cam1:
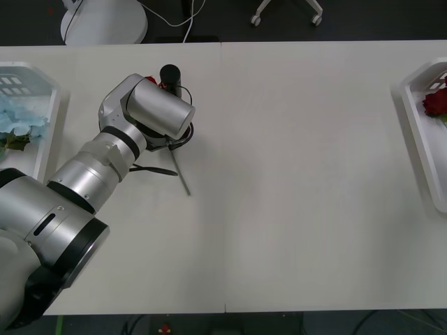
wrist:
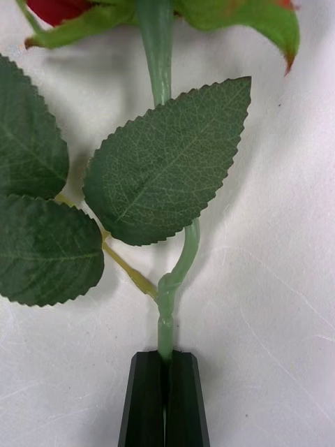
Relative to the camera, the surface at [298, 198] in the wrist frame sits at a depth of 10 cm.
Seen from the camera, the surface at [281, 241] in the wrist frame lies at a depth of 10 cm.
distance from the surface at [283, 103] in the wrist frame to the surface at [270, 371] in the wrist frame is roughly 10 cm
